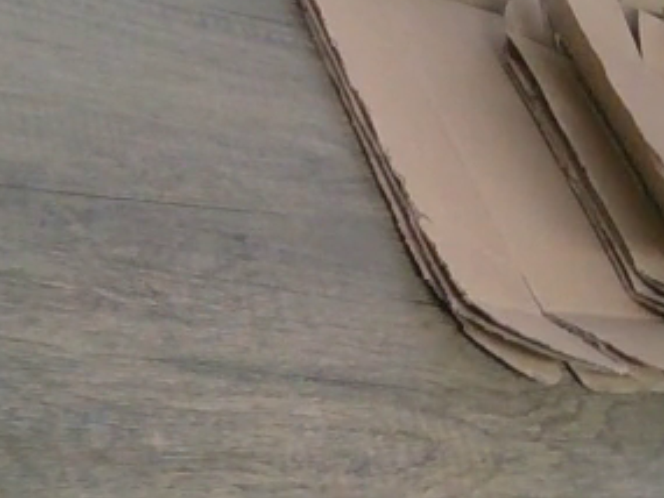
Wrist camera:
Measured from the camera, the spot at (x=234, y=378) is 31.1 centimeters away.
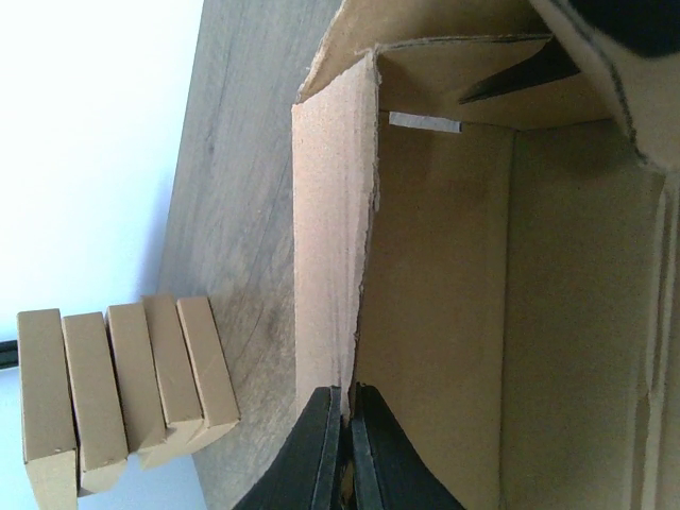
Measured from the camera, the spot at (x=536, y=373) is 16.1 centimeters away.
